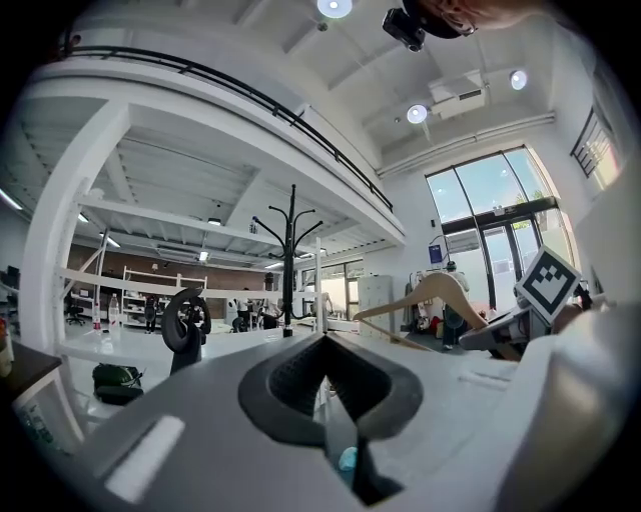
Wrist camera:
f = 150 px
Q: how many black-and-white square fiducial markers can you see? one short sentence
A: There is one black-and-white marker, on the right side.
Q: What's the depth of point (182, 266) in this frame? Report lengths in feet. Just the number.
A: 11.9
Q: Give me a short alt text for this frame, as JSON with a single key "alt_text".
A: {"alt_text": "Fisheye wrist view of a bright, high-ceilinged workspace with a black coat stand, a wooden hanger and large windows"}
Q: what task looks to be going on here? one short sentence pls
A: It looks like a wooden clothes hanger is being handled, probably to hang it on the black coat stand.
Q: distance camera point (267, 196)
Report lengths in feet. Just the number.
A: 7.0
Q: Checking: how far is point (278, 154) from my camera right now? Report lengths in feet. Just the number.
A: 4.0
